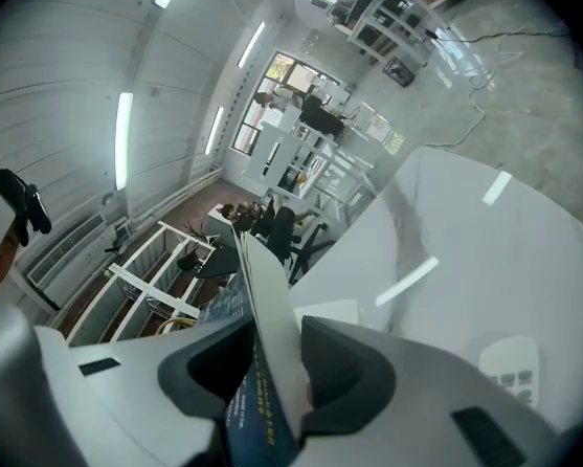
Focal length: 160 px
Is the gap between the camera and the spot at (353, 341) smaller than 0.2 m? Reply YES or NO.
YES
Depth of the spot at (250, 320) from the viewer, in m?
I'd say 0.083 m.
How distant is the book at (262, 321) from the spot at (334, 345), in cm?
Around 4.5 cm.
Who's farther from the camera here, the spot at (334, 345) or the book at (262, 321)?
The book at (262, 321) sits farther back.
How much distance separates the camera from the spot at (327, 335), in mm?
Close to 73 mm.
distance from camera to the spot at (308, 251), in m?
Depth: 1.402 m.
